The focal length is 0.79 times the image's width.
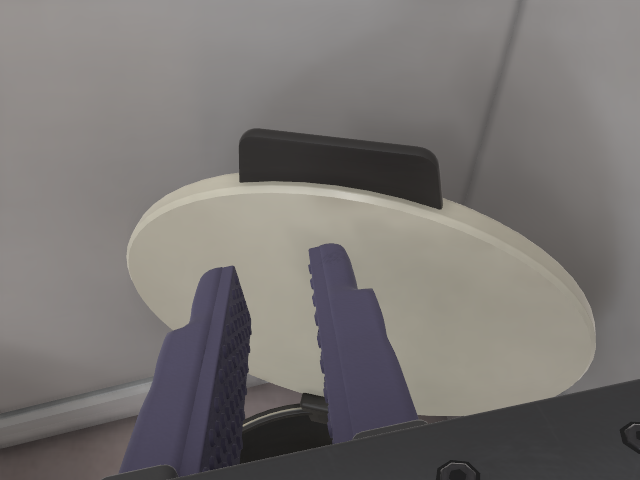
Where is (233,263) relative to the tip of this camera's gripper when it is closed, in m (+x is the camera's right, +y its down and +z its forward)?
(-0.029, -0.002, 0.092)

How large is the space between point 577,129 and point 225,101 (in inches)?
8.00

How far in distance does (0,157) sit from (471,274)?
28.6cm

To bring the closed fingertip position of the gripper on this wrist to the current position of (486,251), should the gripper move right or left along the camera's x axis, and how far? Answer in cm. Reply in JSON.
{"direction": "right", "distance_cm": 7.4}

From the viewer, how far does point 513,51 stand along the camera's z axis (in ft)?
1.065

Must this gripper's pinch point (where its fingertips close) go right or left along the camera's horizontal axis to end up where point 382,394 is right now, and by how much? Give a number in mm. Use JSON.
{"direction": "right", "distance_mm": 23}

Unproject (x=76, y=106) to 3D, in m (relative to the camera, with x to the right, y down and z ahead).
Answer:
(-0.140, -0.077, 0.295)

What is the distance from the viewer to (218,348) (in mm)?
111

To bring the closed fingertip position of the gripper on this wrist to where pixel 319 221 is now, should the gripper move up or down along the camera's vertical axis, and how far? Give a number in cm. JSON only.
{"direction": "up", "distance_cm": 2.1}

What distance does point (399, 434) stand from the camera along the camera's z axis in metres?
0.063

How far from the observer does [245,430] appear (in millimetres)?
389

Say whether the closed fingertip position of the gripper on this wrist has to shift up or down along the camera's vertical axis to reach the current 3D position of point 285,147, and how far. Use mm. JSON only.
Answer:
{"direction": "up", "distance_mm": 45}

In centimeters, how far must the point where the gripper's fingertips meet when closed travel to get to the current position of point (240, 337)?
2.5

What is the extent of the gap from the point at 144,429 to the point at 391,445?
0.167 ft

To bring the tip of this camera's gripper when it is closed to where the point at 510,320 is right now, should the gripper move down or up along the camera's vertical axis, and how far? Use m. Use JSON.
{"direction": "down", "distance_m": 0.023}

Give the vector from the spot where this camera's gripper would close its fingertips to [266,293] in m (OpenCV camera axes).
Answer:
(-0.015, 0.014, 0.111)

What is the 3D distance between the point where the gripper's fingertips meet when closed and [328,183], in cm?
5.1

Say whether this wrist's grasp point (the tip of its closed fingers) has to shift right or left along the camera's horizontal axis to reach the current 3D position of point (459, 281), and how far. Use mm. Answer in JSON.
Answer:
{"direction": "right", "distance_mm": 70}

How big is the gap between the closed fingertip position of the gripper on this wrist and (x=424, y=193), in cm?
6.3

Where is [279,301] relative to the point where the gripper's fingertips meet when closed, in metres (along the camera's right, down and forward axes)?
(-0.009, 0.019, 0.115)
